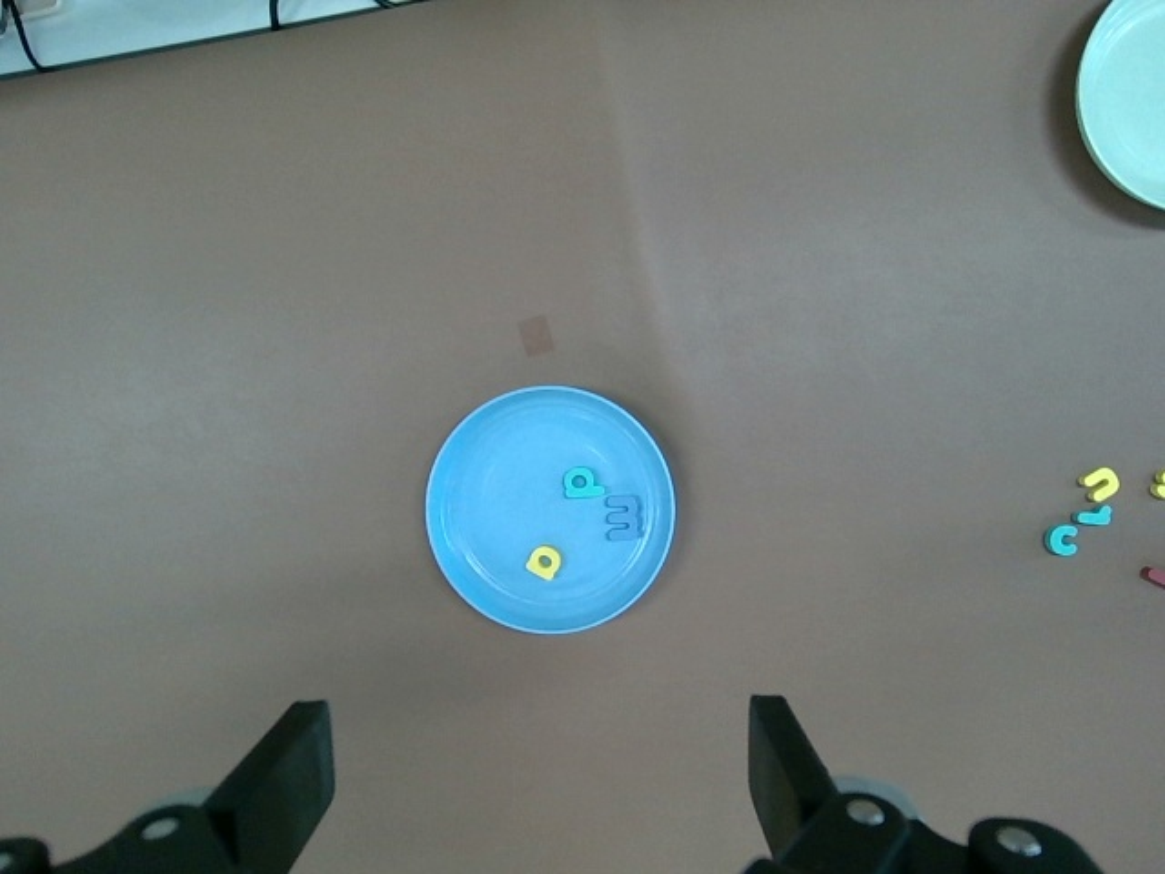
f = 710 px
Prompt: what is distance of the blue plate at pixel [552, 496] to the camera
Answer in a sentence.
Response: The depth of the blue plate at pixel [552, 496] is 57.8cm.

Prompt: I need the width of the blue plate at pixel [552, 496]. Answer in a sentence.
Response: Measured across, the blue plate at pixel [552, 496] comes to 19.8cm.

